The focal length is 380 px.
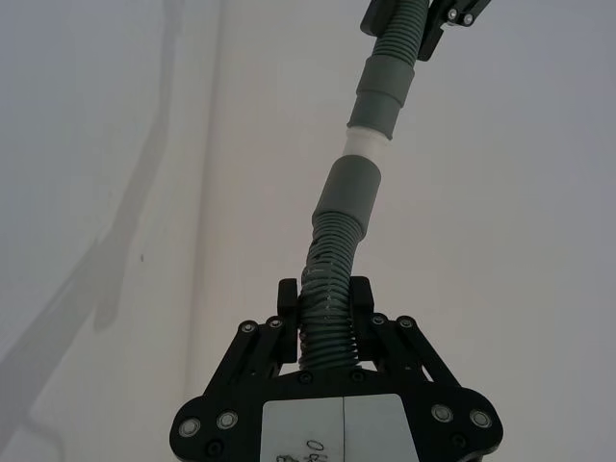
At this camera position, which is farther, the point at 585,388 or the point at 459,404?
the point at 585,388

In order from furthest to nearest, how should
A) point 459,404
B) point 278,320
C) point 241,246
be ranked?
point 241,246 → point 278,320 → point 459,404

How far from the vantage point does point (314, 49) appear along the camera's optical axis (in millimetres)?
504

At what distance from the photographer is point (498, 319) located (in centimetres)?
54.8

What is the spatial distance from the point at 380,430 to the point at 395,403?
0.010 metres

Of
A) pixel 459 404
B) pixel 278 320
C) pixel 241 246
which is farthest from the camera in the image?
pixel 241 246

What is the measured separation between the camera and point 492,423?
103mm

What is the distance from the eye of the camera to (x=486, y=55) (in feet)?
1.739

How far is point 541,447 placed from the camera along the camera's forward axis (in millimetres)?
560

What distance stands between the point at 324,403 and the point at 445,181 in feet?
1.554

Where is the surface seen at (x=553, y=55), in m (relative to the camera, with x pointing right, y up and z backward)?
(0.354, 0.255, -0.543)

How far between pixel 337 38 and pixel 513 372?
0.539m

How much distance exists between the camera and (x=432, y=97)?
52.0 centimetres

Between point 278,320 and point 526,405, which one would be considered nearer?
point 278,320

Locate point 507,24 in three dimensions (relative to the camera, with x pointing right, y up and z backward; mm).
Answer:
(282, 295, -534)

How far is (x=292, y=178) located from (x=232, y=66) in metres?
0.162

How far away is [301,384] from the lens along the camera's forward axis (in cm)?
11.5

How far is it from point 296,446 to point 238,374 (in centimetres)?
3.9

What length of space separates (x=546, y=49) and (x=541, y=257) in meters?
0.302

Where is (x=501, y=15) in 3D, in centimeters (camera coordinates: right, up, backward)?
(27.3, 30.6, -53.2)

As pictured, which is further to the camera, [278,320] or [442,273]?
[442,273]

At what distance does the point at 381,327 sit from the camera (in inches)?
5.69

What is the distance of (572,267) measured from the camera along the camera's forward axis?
555 mm
